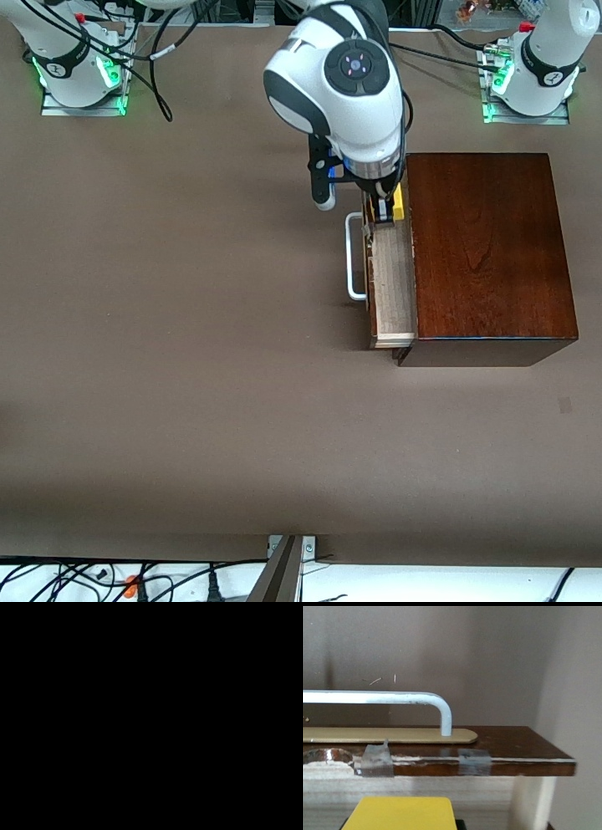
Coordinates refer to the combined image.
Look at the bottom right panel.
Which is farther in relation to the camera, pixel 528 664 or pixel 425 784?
pixel 528 664

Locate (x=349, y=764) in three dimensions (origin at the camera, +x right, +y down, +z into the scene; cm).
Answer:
(-6.7, 3.0, 17.6)

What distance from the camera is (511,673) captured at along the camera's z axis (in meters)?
0.362

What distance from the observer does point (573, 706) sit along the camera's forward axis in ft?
1.270

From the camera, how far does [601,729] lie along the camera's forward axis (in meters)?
0.403

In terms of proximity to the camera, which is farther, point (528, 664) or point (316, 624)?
point (528, 664)

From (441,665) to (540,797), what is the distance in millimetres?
198

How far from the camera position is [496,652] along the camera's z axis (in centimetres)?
35.1

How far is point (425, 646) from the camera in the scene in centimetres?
33.8

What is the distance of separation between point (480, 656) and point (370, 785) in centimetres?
20.2

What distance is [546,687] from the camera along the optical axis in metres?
0.374

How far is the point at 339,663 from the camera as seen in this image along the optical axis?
329 mm

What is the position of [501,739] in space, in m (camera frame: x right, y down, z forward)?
(0.037, 0.017, 0.217)

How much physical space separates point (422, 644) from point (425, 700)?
0.160 metres

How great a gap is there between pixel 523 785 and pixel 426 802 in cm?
11.2

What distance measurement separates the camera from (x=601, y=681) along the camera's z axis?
38.2cm

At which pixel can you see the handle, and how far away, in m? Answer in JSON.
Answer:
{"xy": [332, 699], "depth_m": 0.187}

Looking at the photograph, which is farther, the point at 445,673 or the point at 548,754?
the point at 445,673
